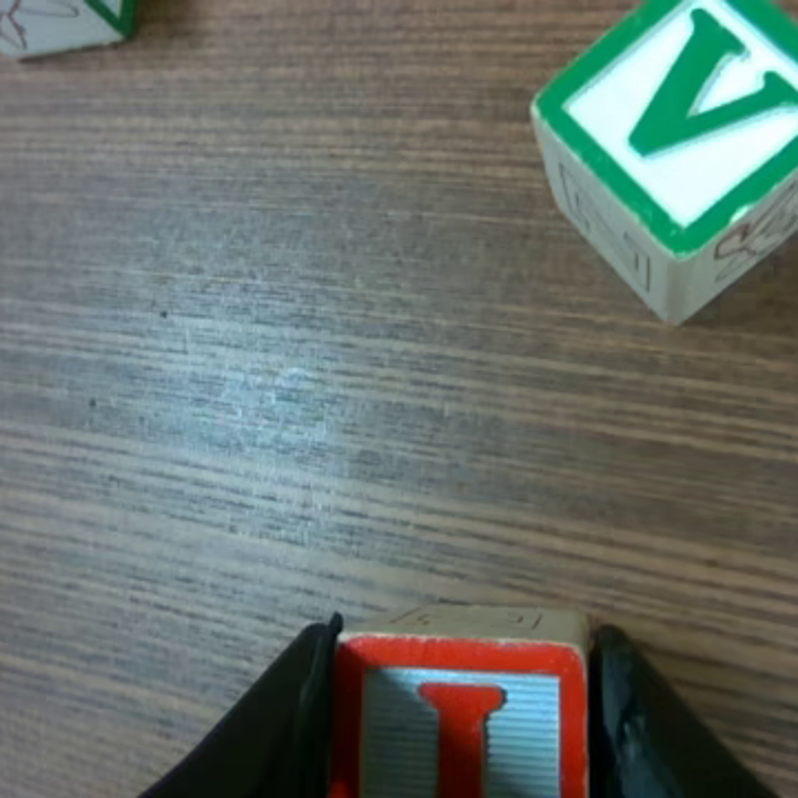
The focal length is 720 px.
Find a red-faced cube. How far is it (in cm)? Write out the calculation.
Location: (459, 677)
Edges: (335, 701), (586, 701)
Size in the image = 586 - 335 = 251 px
True size ≈ 2.7 cm
Depth = focal length * true size / size in the image = 720 * 2.7 / 251 = 7.7 cm
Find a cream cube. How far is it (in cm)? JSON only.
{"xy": [701, 120], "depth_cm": 8.6}
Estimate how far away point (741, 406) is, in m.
0.107
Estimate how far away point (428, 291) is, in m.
0.123
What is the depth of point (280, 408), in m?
0.126
